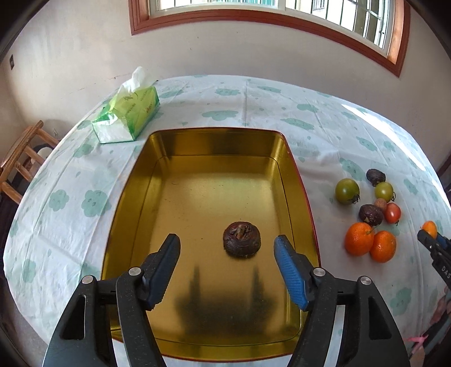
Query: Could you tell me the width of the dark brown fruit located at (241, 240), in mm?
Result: 36
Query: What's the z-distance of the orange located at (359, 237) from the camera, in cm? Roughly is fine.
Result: 14
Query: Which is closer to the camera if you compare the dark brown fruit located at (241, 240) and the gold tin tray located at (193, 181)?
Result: dark brown fruit
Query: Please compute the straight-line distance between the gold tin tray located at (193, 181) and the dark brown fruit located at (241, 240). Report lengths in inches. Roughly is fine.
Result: 4
